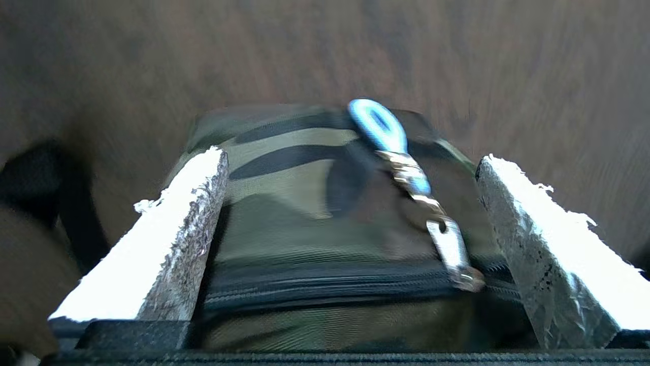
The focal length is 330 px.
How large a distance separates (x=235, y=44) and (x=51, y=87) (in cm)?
12.6

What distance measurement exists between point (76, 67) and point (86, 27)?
2.8 centimetres

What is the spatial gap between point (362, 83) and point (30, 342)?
40.0 cm

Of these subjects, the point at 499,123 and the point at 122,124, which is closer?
the point at 122,124

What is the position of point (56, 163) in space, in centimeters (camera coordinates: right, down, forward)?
(-20.2, -1.5, 24.1)

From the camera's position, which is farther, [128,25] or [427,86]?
[427,86]

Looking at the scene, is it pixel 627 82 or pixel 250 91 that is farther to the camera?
pixel 627 82

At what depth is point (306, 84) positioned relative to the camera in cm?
24.8

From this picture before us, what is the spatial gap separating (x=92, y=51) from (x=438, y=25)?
242 mm

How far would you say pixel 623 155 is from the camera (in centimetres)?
34.9

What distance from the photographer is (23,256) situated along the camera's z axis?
271 millimetres

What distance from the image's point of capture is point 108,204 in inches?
10.41

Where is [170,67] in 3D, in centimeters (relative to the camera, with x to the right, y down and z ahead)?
(-10.8, -8.1, 22.5)

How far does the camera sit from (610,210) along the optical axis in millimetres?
389

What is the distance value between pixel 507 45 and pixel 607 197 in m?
0.251

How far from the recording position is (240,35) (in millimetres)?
223

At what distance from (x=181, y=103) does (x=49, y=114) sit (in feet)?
0.291

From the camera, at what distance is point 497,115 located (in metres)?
0.292

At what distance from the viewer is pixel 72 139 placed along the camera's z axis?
23.5 cm

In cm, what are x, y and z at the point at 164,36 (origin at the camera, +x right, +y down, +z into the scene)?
(-10.8, -9.8, 21.5)

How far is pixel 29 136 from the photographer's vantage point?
22.9 cm
